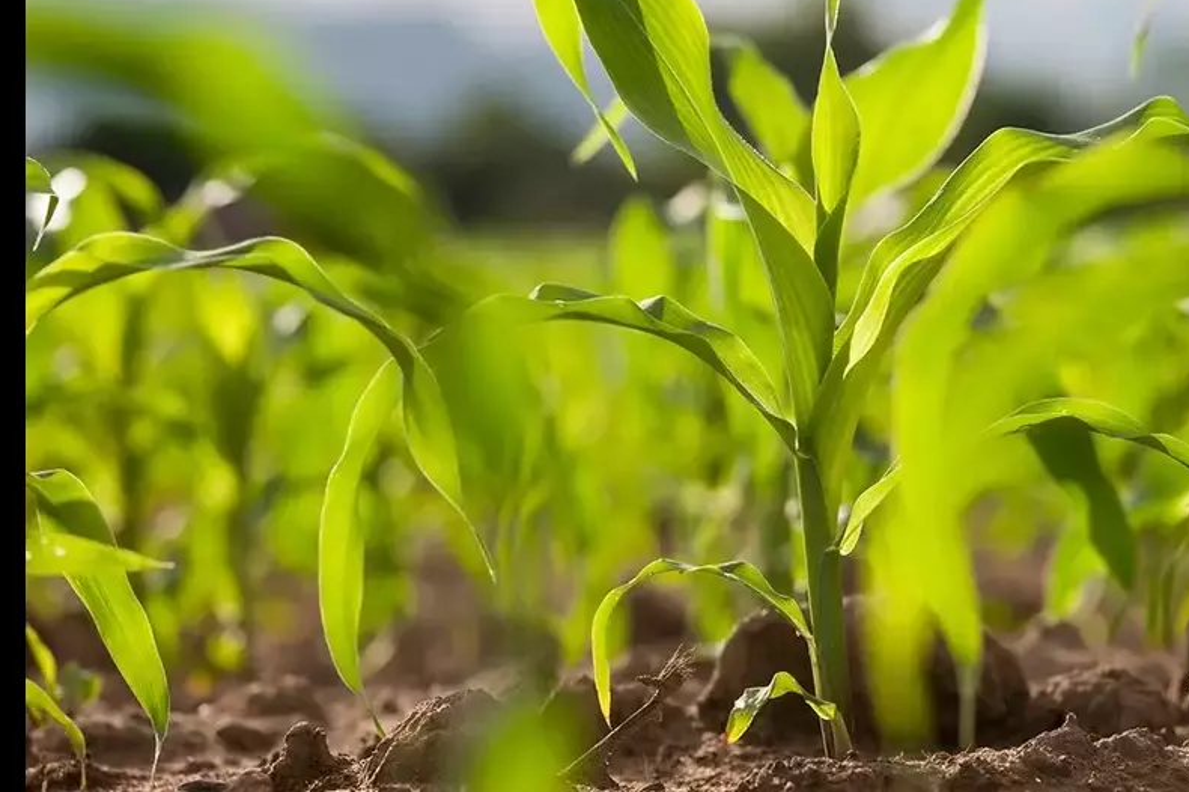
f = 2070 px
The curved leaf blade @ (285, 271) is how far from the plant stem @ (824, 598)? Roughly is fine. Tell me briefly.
About 27 cm, straight-line.

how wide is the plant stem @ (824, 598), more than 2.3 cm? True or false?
False.

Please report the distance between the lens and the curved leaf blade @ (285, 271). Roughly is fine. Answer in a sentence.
It's 87 cm away.

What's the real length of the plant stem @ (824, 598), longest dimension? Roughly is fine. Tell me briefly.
About 14 cm, I think.

